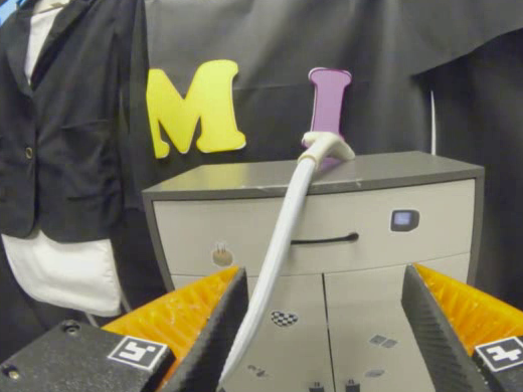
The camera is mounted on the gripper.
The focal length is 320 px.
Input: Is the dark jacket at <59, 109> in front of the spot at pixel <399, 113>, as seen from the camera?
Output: Yep
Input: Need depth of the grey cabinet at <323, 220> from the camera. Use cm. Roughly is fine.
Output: The grey cabinet at <323, 220> sits about 46 cm away.
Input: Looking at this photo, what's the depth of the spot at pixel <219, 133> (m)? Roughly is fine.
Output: Around 0.99 m.
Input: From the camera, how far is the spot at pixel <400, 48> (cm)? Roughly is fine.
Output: 85 cm or so.
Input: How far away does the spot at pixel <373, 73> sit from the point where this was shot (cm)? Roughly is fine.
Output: The camera is 93 cm from the spot at pixel <373, 73>.
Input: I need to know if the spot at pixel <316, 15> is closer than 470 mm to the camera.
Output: Nope
